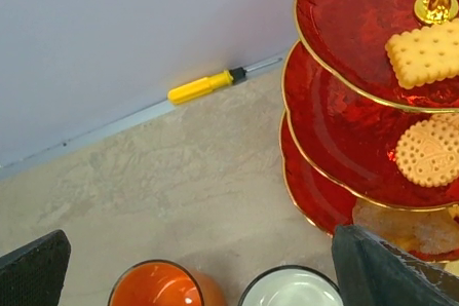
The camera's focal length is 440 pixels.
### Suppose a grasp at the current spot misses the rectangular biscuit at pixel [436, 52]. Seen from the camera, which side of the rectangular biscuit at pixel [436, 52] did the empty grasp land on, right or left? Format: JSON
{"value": "left"}

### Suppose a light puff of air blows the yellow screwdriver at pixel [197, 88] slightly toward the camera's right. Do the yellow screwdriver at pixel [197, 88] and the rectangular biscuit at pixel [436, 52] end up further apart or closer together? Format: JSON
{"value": "closer together"}

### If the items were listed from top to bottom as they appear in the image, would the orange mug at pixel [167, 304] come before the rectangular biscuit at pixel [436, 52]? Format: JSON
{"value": "no"}

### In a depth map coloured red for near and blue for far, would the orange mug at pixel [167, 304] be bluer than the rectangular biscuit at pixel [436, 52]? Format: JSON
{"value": "yes"}

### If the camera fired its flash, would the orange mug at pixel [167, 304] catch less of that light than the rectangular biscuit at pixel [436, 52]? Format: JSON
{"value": "yes"}

